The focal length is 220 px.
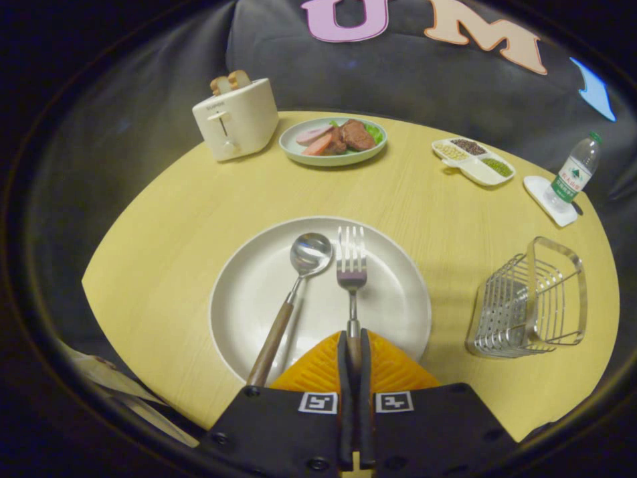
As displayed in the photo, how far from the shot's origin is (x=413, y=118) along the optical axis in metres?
0.520

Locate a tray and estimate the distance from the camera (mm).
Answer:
(474,161), 327 mm

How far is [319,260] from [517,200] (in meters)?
0.372

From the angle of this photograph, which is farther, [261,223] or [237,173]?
[237,173]

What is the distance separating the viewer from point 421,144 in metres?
0.400

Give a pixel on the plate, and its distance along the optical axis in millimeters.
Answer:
[245,299], 232 millimeters

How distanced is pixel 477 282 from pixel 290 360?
9.22 inches

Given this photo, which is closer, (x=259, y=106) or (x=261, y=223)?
(x=261, y=223)

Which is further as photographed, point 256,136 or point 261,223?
point 256,136

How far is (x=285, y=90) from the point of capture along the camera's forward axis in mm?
614

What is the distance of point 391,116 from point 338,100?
184mm

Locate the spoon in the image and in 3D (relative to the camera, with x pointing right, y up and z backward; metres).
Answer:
[295, 293], at (-0.025, -0.063, -0.216)

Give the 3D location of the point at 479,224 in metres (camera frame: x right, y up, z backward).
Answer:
(0.229, 0.027, -0.254)

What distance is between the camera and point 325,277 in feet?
0.776

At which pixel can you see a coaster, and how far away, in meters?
(536,192), 0.262 meters

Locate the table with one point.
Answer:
[158, 219]

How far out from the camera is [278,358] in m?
0.190

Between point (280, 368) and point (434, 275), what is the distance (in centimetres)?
20.6

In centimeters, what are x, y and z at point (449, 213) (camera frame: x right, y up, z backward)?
(18.7, 4.5, -27.4)

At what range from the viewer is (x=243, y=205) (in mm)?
338

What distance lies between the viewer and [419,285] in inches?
7.63

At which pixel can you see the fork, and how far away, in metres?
(352, 278), 0.157 metres

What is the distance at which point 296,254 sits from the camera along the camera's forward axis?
247 mm
